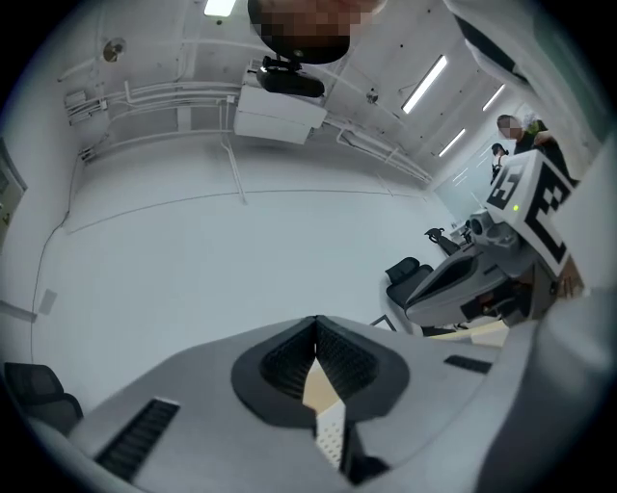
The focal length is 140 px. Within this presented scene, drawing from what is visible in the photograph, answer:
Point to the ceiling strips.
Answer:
(424, 85)

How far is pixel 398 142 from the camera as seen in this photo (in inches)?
128.82

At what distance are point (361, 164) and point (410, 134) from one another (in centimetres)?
251.7

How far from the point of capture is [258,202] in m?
1.139

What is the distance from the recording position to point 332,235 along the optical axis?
4.176ft

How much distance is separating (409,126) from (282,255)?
4758 millimetres

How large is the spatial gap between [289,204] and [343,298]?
0.897 meters

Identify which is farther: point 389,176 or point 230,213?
point 389,176

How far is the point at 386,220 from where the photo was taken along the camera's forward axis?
5.978ft

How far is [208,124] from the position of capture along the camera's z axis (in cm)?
124.1

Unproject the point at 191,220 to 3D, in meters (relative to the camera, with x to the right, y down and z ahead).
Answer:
(-0.814, -0.177, 0.839)

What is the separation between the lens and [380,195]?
2.162 m

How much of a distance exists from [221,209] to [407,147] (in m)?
5.283

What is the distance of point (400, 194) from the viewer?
8.839 feet

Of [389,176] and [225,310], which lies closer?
[225,310]

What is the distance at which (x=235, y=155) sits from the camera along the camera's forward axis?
1.324m

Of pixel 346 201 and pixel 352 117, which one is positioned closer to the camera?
pixel 346 201

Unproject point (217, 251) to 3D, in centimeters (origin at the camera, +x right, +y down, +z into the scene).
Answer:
(-57.4, 4.0, 82.3)
